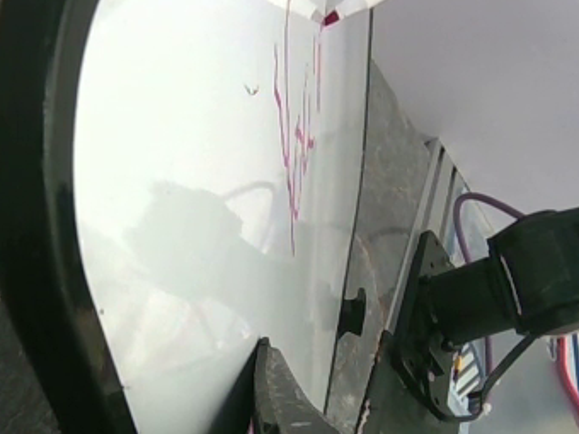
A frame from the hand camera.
* **deeper object, point (559, 331) vs point (239, 298):** point (559, 331)
* **camera proximity point (160, 305) vs point (286, 201):** point (160, 305)
* **nearest pick (point (506, 94), point (118, 28)):** point (118, 28)
* **lens-to-point (113, 150) distance (inches):** 3.1
* **distance between point (506, 94) and point (118, 28) (inches):** 30.3
